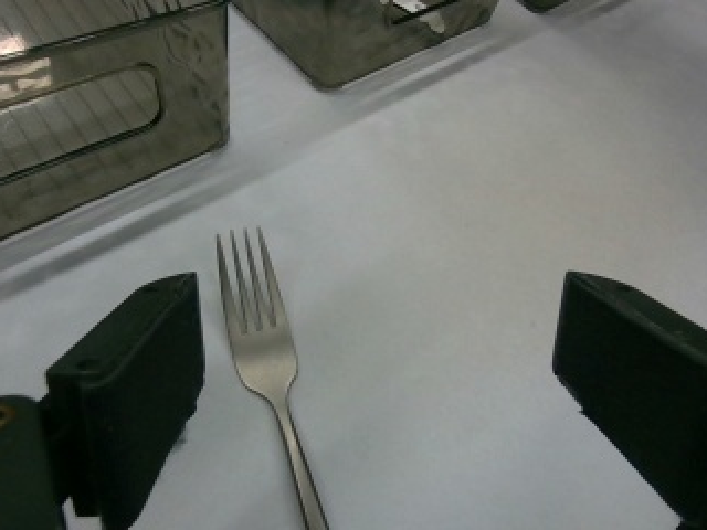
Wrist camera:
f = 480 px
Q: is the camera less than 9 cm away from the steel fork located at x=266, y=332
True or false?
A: False.
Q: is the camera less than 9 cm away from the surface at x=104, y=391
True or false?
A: True.
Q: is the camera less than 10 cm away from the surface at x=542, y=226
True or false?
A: False.
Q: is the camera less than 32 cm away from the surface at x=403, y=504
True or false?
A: True.
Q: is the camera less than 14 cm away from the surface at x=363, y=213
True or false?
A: False.
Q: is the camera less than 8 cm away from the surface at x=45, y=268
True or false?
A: False.
